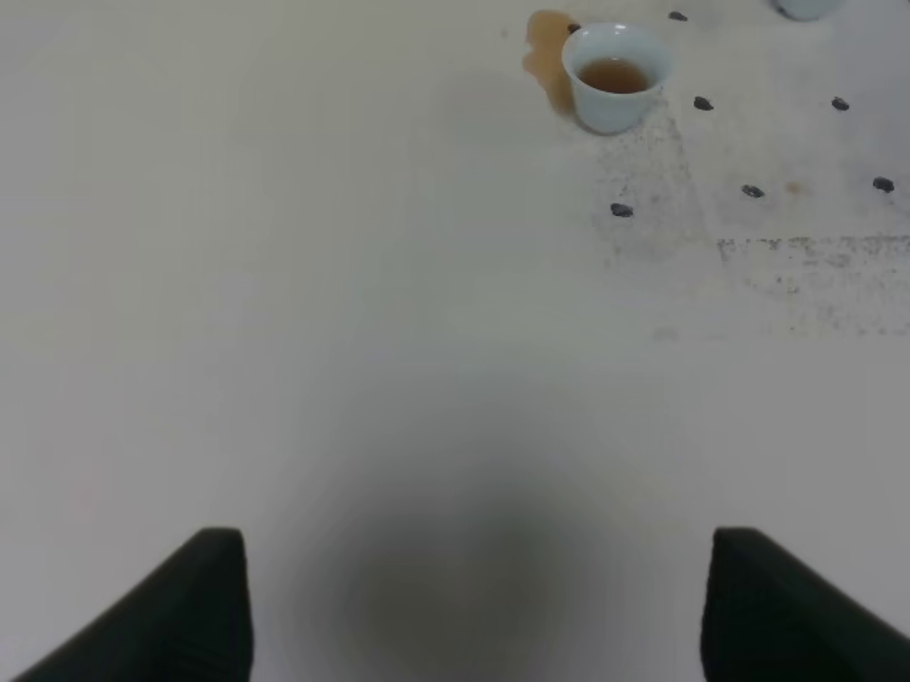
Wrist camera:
offset fingertips→the cup, gripper frame, all three axes
Roughly is fine.
Relative to the gripper's fingertips, the cup is positioned 82 mm right, 27 mm up and 389 mm forward.
